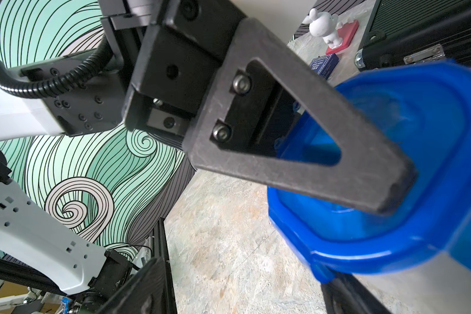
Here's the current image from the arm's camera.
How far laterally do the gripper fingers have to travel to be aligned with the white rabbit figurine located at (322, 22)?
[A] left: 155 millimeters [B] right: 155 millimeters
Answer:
B
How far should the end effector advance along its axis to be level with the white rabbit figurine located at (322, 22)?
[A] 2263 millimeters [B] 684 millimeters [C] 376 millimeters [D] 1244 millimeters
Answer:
C
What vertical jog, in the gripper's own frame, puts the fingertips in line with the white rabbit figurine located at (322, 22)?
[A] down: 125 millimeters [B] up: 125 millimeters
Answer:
B
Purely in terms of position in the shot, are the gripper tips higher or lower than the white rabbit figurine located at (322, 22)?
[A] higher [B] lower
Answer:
B
